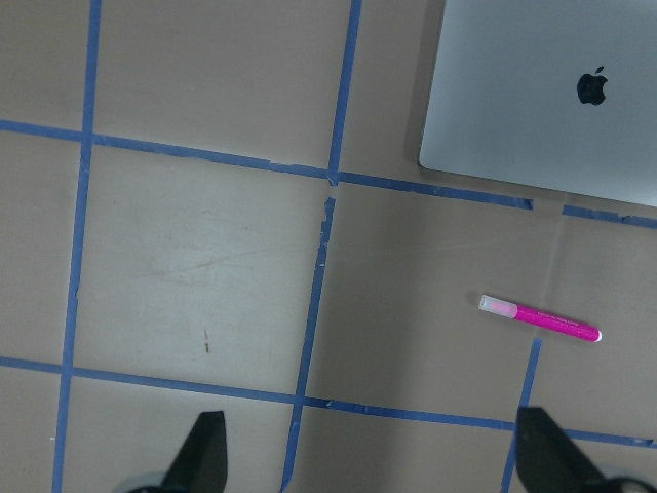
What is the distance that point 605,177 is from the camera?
1.561ft

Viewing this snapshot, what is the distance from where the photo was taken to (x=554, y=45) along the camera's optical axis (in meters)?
0.453

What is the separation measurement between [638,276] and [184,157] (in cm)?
48.4

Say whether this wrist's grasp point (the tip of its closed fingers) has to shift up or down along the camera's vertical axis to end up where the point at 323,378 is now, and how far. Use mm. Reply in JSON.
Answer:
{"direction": "down", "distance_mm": 82}

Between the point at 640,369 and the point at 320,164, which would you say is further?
the point at 640,369

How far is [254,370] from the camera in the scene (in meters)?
0.499

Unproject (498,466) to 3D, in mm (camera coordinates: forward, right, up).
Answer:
(529, 185, -247)

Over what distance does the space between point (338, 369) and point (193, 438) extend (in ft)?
1.268

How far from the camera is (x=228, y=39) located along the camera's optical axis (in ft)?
1.467

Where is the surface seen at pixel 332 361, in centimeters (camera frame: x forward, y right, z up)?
(50.1, -0.1, -12.2)

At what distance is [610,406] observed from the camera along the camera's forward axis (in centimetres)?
52.3

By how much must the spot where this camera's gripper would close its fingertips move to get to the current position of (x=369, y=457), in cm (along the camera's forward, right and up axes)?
(36.0, 2.8, -17.4)

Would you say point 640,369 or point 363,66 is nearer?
point 363,66

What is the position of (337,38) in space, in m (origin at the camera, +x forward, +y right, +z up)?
(0.450, 0.004, 0.196)

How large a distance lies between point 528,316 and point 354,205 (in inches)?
8.41

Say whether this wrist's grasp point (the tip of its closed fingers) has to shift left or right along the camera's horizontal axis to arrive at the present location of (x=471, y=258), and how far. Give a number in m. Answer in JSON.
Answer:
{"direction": "right", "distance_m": 0.131}

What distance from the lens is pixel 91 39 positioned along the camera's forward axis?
44.3 cm

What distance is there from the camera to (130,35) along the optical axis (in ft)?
1.455

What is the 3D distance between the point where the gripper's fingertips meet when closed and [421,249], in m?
0.339

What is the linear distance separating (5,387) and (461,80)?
1.831 ft

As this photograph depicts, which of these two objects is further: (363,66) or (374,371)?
(374,371)

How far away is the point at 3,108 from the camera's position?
1.475 feet

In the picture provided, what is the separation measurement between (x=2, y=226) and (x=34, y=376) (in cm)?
15.8

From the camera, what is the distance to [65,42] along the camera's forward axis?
442mm

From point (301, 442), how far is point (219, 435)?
409mm
